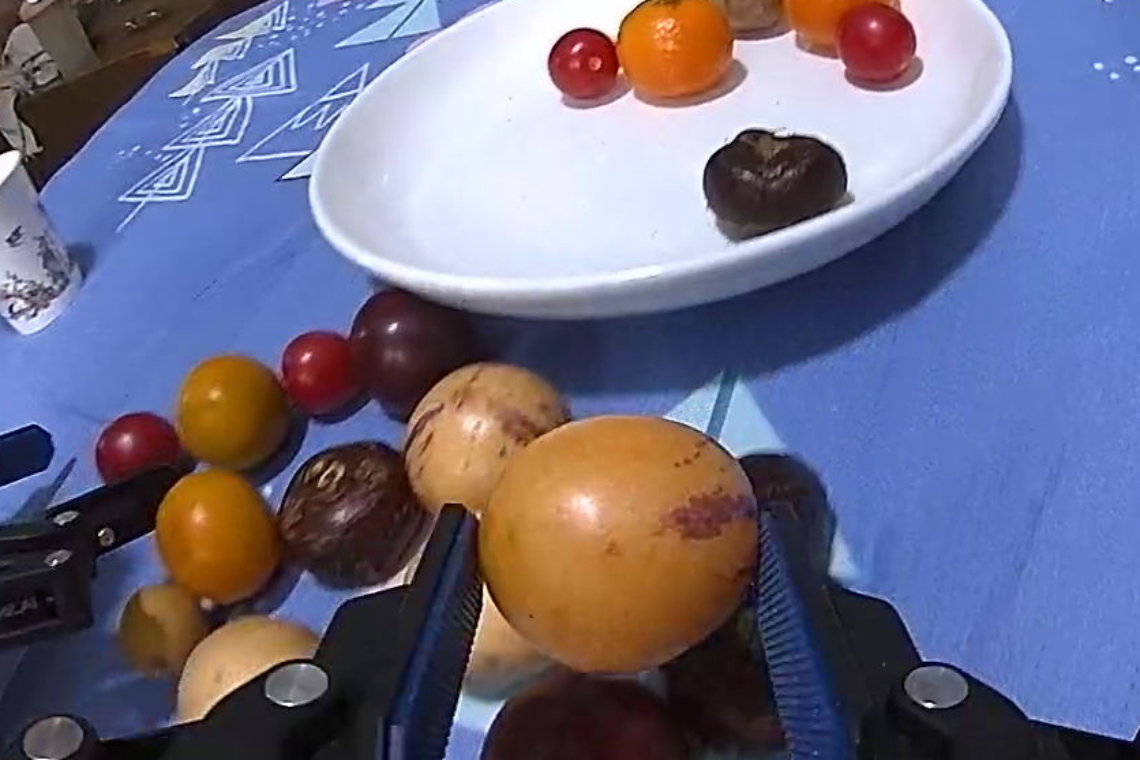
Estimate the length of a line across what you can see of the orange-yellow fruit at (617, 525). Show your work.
True size ~ 3.8 cm
Edge pixels: (617, 416), (617, 671)
Size in the image = 671 - 416 = 255 px
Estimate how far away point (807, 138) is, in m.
0.240
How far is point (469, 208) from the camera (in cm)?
30.6
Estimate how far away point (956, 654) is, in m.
0.157
